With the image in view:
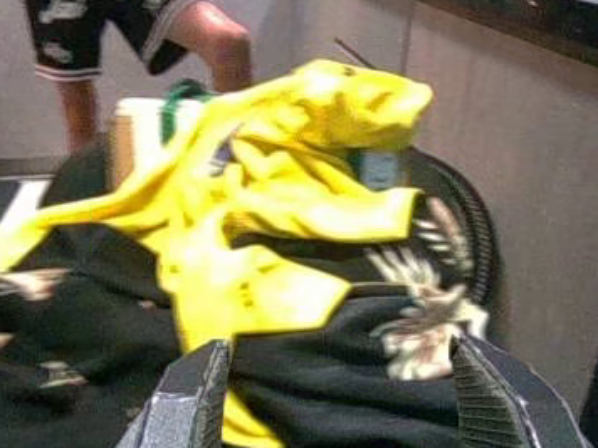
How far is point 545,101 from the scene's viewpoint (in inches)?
34.08

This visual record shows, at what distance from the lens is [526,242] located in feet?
2.992

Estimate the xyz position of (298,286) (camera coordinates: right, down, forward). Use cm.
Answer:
(0.0, 3.5, 38.9)

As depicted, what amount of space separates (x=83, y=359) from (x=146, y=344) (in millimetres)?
38

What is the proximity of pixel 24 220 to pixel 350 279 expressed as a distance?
0.210m

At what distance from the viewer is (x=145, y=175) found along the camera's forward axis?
492mm

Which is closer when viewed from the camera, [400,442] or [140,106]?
[400,442]

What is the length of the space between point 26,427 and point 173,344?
9.9cm

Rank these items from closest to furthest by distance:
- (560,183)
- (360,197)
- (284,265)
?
(284,265) → (360,197) → (560,183)

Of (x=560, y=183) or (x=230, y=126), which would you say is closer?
(x=230, y=126)

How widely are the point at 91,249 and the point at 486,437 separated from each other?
0.347 meters

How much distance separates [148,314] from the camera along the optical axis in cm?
40.2

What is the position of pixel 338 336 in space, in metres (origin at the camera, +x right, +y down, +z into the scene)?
(0.022, 0.062, 0.375)

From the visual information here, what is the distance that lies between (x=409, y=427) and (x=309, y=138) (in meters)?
0.228

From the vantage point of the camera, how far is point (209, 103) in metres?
0.542

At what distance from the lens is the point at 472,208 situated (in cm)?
97.2

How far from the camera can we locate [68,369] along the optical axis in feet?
1.156

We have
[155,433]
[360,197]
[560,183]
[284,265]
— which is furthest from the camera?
[560,183]

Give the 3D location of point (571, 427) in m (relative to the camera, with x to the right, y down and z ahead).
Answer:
(0.032, 0.024, 0.082)

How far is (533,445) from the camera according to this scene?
79 mm

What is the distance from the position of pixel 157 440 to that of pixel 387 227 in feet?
1.233

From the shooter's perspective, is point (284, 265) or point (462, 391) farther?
point (284, 265)

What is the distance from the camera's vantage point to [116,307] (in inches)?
15.30
